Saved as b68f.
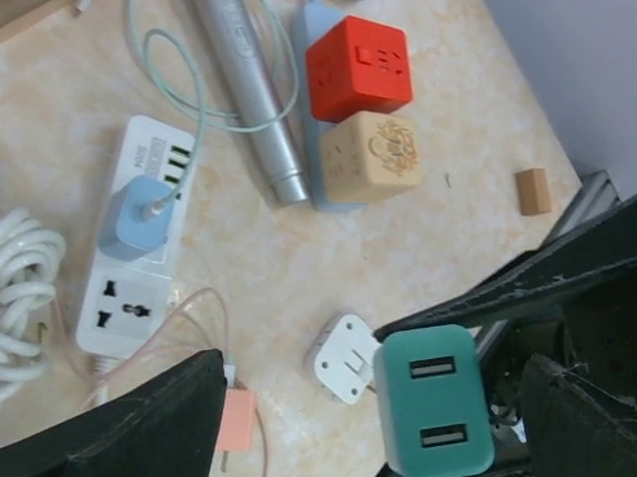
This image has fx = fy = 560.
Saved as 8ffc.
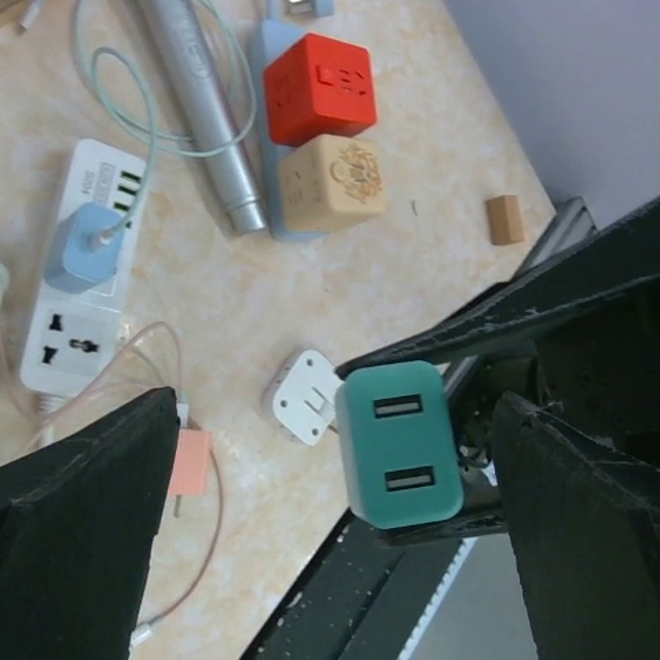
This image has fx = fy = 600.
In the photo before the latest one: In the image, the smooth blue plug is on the left.
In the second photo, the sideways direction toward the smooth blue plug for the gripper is left.
